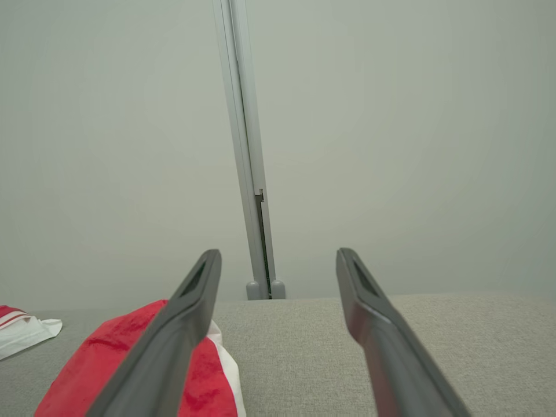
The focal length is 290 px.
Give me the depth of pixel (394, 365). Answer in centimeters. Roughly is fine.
6 centimeters

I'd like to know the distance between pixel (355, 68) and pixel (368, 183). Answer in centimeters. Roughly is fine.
26 centimeters

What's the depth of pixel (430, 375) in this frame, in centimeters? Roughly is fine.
6 centimeters

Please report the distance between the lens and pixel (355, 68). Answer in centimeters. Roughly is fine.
65 centimeters

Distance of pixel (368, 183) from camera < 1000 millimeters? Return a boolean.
True

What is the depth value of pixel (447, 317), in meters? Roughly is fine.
0.37 meters

